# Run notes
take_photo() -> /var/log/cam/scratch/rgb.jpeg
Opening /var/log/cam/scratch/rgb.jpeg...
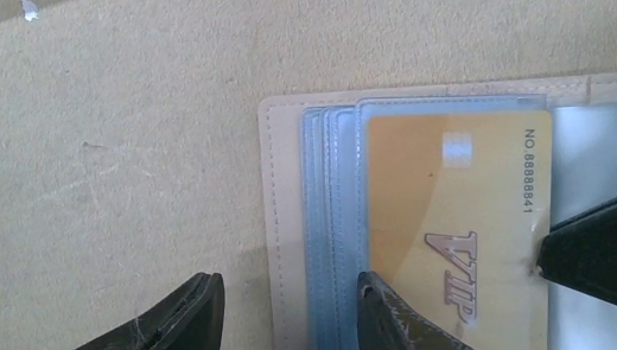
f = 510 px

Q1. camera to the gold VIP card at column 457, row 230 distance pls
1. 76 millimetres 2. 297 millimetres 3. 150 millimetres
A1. 3.

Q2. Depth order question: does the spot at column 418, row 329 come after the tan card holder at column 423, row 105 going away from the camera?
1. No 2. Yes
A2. 1.

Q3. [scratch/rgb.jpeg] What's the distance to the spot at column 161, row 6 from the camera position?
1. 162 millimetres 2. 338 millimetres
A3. 1.

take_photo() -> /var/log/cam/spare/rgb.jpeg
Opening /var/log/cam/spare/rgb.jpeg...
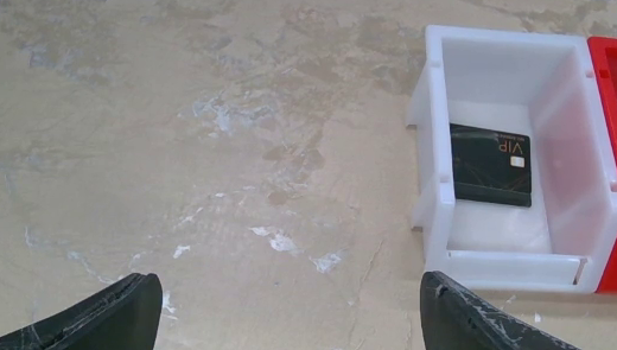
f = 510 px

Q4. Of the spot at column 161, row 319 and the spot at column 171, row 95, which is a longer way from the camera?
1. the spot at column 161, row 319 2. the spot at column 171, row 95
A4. 2.

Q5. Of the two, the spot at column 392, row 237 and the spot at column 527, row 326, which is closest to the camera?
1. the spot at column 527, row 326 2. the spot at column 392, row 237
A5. 1.

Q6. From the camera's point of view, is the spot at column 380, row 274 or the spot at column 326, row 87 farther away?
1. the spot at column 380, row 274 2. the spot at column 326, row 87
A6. 2.

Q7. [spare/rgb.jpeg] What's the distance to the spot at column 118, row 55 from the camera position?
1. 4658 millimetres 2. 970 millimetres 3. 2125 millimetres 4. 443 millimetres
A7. 4.

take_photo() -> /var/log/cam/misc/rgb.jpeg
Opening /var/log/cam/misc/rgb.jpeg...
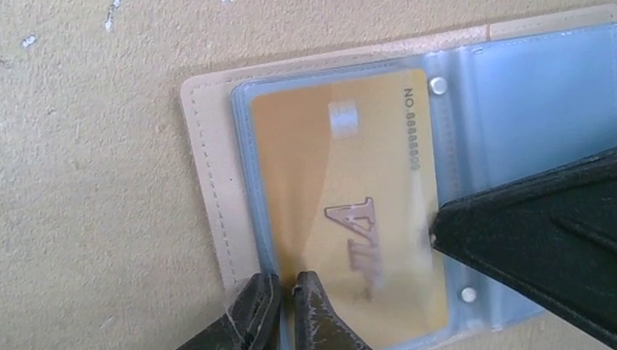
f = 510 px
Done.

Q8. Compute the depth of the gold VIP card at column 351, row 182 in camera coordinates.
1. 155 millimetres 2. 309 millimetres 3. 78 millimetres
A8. 1.

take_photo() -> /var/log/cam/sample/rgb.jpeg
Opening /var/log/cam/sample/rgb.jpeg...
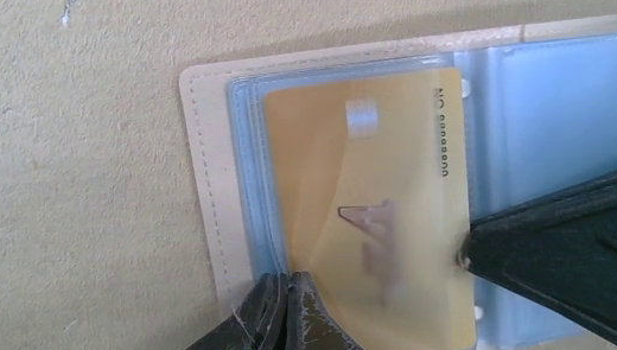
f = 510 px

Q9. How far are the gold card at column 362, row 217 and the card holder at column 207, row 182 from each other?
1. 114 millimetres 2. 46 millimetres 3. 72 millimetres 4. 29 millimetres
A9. 2.

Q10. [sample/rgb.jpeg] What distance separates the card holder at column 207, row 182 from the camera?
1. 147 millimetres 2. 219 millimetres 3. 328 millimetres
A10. 1.

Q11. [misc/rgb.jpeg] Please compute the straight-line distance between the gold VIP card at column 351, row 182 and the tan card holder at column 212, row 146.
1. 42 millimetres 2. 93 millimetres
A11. 1.

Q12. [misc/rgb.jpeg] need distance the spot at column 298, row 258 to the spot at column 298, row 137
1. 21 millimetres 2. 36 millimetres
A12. 2.

